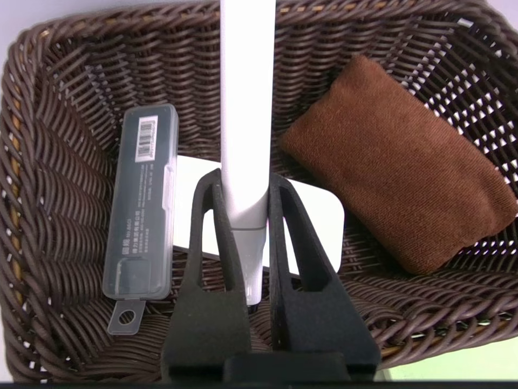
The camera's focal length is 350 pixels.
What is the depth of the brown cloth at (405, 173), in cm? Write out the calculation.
Actual size ~ 12.4 cm
Endpoints: (325, 95), (475, 242)
Size in the image = sqrt((475 - 325)**2 + (242 - 95)**2) = 210 px
Distance = focal length * actual size / size in the image = 350 * 12.4 / 210 = 20.7 cm
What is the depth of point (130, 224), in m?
0.194
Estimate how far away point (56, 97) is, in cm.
19.0
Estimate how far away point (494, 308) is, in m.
0.150
